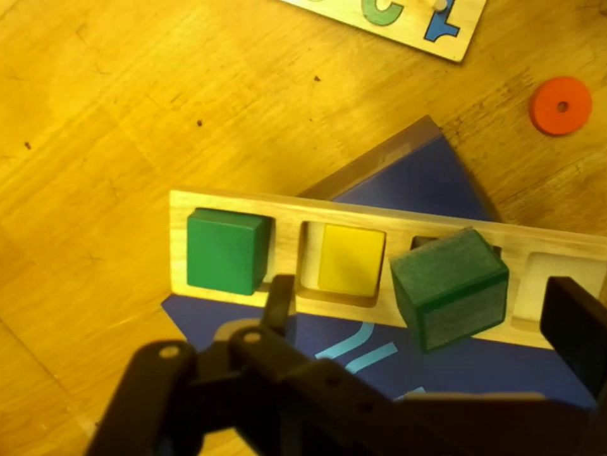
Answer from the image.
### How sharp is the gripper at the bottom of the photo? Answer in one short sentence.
The gripper is dark and out of focus.

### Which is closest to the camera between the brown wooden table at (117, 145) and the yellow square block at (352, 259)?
The yellow square block.

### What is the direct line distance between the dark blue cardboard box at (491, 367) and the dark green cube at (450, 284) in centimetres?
Approx. 8.3cm.

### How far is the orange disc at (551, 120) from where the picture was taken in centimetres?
Approx. 29.1cm.

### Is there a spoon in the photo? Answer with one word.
No

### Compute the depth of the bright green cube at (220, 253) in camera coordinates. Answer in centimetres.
Approx. 20.9cm.

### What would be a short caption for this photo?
Coloured blocks and a wooden tray

